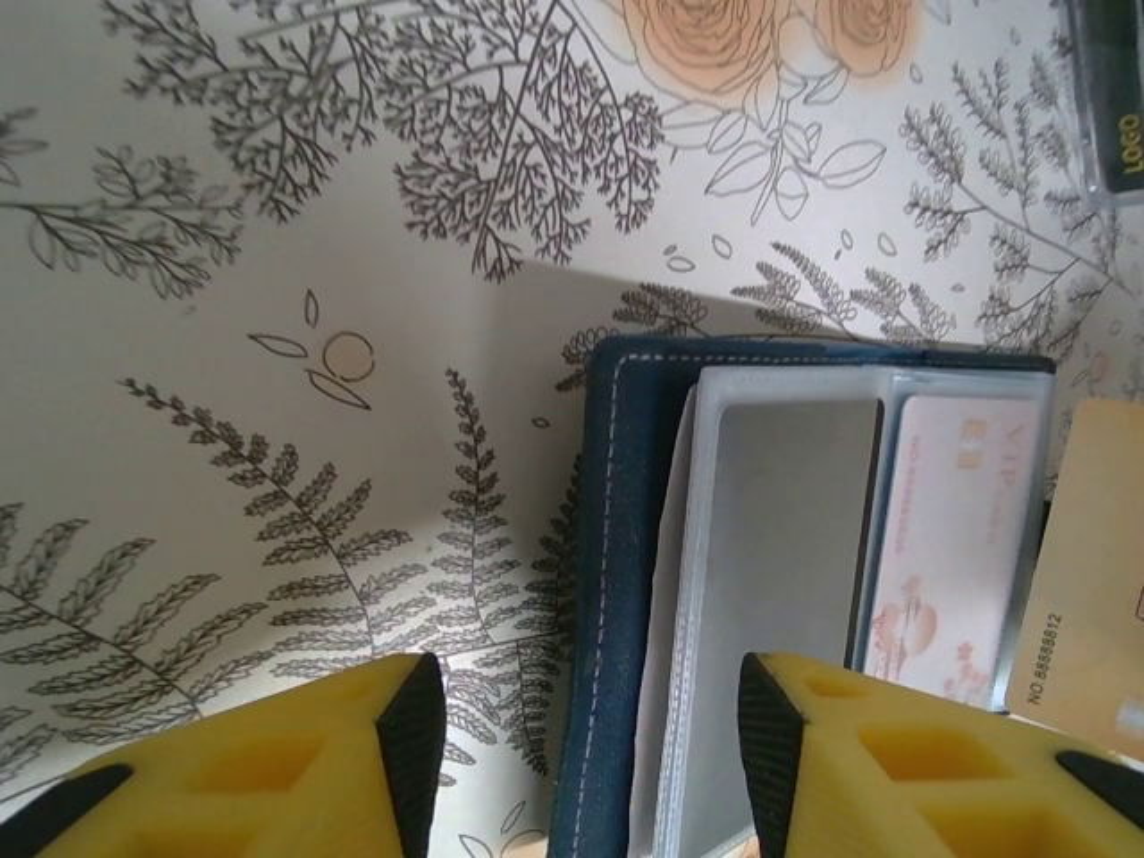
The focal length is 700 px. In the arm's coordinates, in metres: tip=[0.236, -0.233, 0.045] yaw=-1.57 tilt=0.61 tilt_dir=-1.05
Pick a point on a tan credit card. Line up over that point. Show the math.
Tan credit card: pixel (1094, 556)
Where the gripper would land: (495, 604)
Error right in the picture: about 0.148 m
Error up in the picture: about -0.012 m, after correcting for the viewing angle (in raw pixels, the point is above the landing spot)
Picture right, in the arm's axes = (cos(yaw), sin(yaw)) = (cos(-1.57), sin(-1.57)) = (0.001, -1.000)
Picture up, in the arm's axes = (-sin(yaw), cos(yaw)) = (1.000, 0.001)
Move = error right * picture right + error up * picture up = 0.148 * (0.001, -1.000) + (-0.012) * (1.000, 0.001) = (-0.012, -0.148) m
Goal = tip + move = (0.236, -0.233) + (-0.012, -0.148) = (0.224, -0.381) m
Distance to move = sqrt((-0.012)^2 + (-0.148)^2) = 0.148 m
Lined up before the move (within 0.02 m)? 0.148 >= 0.02, so no
